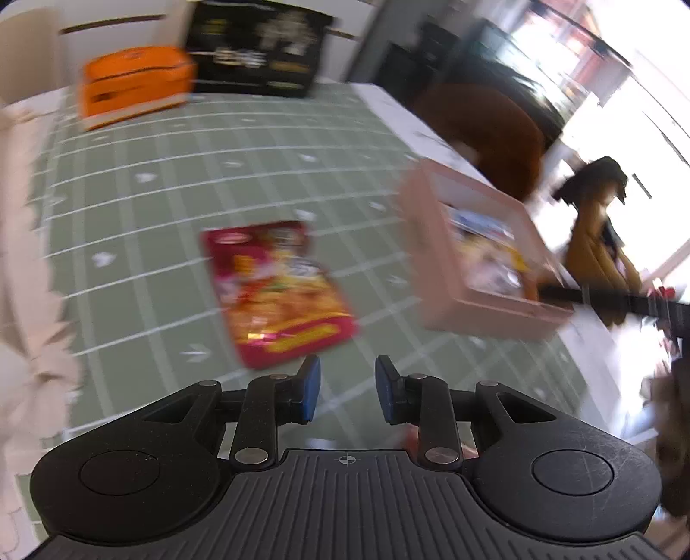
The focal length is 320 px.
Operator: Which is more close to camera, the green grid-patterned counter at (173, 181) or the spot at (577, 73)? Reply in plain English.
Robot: The green grid-patterned counter at (173, 181) is nearer.
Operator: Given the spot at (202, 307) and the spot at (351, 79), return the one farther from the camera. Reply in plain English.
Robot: The spot at (351, 79) is further.
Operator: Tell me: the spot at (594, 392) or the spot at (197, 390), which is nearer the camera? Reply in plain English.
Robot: The spot at (197, 390) is nearer.
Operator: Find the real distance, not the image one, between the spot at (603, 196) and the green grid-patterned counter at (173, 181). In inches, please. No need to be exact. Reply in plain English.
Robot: I'd say 85 in.
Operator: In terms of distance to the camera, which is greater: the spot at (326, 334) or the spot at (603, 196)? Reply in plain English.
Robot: the spot at (603, 196)
